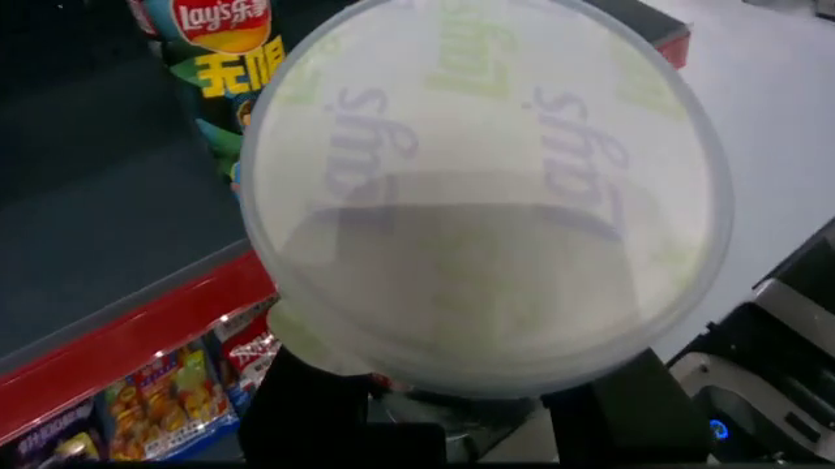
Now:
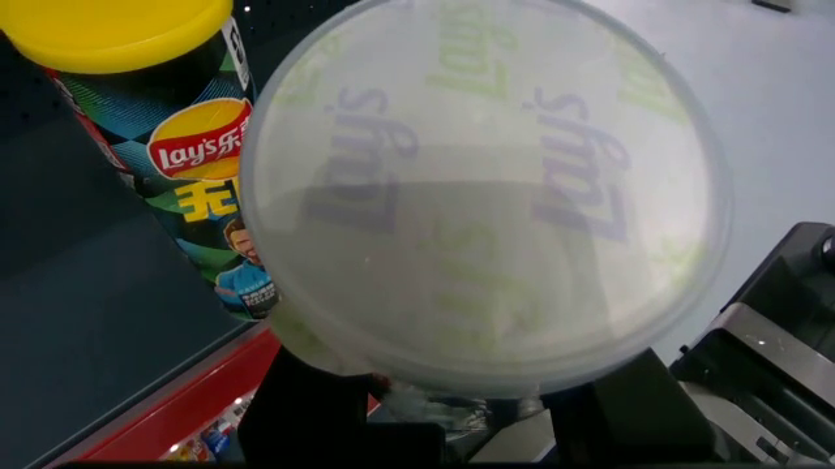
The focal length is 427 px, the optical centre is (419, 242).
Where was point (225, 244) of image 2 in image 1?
[238, 127]
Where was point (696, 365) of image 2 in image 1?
[722, 340]
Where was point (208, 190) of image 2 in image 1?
[224, 64]
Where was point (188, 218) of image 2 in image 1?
[206, 93]
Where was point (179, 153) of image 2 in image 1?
[197, 13]
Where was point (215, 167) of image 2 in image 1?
[230, 38]
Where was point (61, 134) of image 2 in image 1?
[119, 77]
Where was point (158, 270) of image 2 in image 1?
[187, 184]
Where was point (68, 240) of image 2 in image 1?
[113, 157]
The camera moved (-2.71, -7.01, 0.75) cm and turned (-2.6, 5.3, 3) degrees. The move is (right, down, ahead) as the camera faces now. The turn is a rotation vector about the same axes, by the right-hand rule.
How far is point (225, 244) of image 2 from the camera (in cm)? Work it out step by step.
In image 1: (238, 127)
Lens distortion: small
Corrected for the turn = (238, 127) rotated by (2.6, -5.3, -3) degrees = (180, 111)
Disparity in y = 111 - 244 = -133 px
Pixels from centre = 111 - 242 = -131 px
Depth = (focal length × move down - pixels from centre × move ahead) / disparity = (427 × (-7.01) - (-131) × 0.75) / (-133) = (-2993.27 - (-98.25)) / (-133) = -2895.02 / (-133) = 21.8 cm
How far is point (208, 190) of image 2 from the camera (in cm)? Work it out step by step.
In image 1: (224, 64)
Lens distortion: small
Corrected for the turn = (224, 64) rotated by (2.6, -5.3, -3) degrees = (159, 43)
Disparity in y = 43 - 190 = -147 px
Pixels from centre = 43 - 242 = -199 px
Depth = (focal length × move down - pixels from centre × move ahead) / disparity = (427 × (-7.01) - (-199) × 0.75) / (-147) = (-2993.27 - (-149.25)) / (-147) = -2844.02 / (-147) = 19.3 cm
